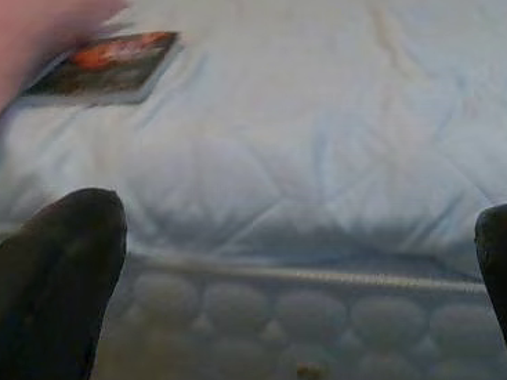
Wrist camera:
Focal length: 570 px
Input: What distance separates point (229, 363) from the camera? Reply in plain English.
Output: I'd estimate 21.5 in.
Input: What distance separates point (408, 284) from the camera? Reply in plain English.
Output: I'd estimate 18.0 in.
Input: What distance separates point (239, 226) from the camera? Reply in plain English.
Output: I'd estimate 19.0 in.
